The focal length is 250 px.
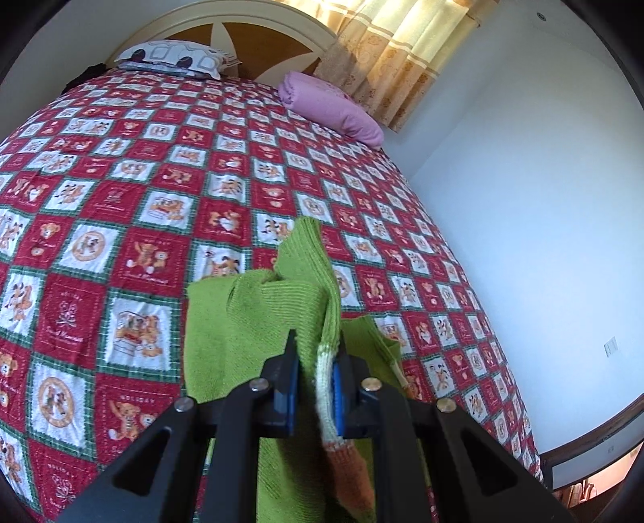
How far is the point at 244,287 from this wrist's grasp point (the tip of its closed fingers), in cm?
5.8

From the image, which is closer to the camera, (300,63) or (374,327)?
(374,327)

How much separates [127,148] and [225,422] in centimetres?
54.1

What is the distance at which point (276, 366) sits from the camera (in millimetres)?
92

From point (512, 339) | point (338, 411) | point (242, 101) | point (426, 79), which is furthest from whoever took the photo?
point (426, 79)

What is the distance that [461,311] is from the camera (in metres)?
0.574

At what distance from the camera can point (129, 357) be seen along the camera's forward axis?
0.609 ft

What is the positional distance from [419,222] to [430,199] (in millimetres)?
1248

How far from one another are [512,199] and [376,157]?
985mm

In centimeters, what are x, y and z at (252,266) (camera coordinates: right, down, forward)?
(-8.5, -1.0, 33.5)

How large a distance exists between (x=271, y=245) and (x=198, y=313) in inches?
8.78

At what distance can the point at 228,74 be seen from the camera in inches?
37.19

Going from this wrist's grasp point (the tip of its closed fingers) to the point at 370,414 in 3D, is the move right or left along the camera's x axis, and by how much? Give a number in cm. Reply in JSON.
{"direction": "right", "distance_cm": 1.9}

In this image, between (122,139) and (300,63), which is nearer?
(122,139)

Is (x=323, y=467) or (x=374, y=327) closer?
(x=323, y=467)

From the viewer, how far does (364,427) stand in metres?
0.065

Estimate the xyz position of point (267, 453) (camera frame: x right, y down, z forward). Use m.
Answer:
(-0.022, 0.084, 0.092)

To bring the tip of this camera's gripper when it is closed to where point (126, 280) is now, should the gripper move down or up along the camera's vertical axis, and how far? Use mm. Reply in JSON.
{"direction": "up", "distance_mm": 28}

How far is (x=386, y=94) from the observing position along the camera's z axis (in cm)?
126.3

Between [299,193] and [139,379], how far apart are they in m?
0.455

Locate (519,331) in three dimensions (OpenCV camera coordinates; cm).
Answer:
(114.7, 31.8, 99.5)

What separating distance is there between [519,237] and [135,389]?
171.6 cm

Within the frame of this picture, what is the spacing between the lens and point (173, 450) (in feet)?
0.147

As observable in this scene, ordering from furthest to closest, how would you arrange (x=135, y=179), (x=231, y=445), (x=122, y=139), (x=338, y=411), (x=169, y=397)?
(x=122, y=139) → (x=135, y=179) → (x=169, y=397) → (x=338, y=411) → (x=231, y=445)

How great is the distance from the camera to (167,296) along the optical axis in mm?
245

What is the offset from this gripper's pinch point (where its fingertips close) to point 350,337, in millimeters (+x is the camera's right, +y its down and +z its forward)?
(50, 51, 196)

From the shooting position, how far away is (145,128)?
1.332 feet
